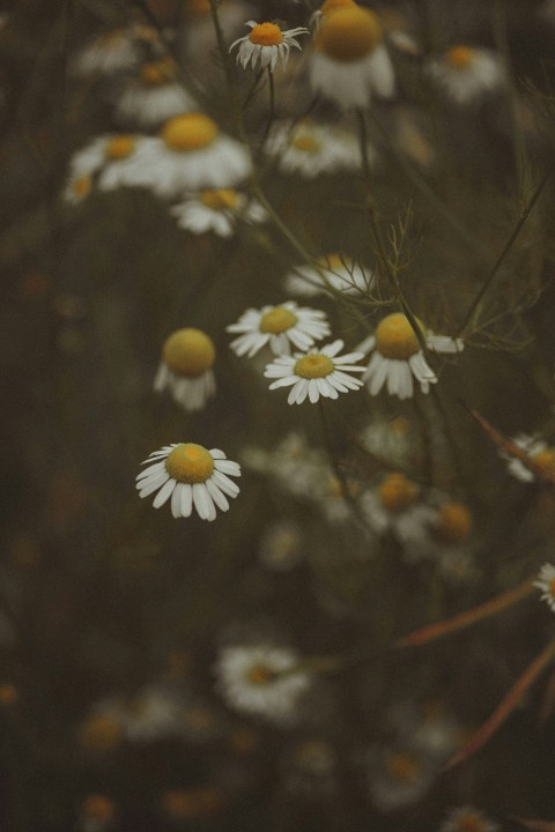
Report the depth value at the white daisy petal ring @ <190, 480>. 23.9 cm
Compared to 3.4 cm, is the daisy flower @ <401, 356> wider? no
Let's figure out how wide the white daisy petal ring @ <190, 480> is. 2.0 cm
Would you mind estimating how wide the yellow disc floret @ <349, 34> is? 1.2 cm
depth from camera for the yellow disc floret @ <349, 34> 21.2 cm
